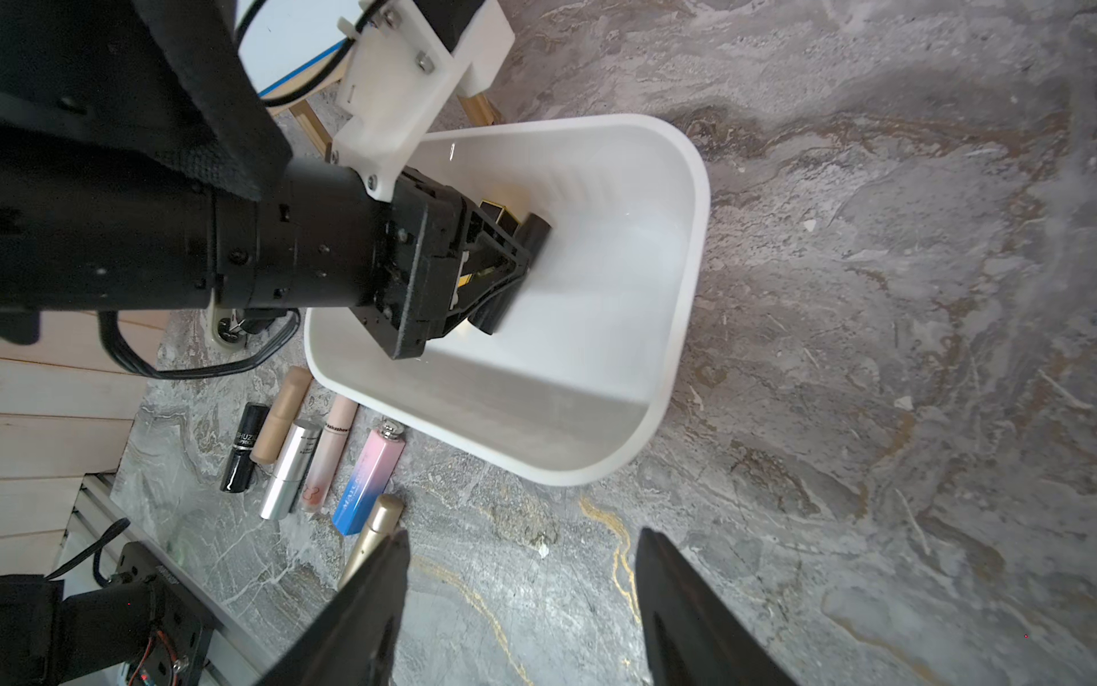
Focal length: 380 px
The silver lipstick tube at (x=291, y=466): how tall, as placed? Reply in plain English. Its top is 2.0cm up.
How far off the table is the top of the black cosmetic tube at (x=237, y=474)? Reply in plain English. Its top is 1.8cm up.
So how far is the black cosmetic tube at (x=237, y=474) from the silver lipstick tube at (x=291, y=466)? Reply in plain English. They're about 8.6cm apart.
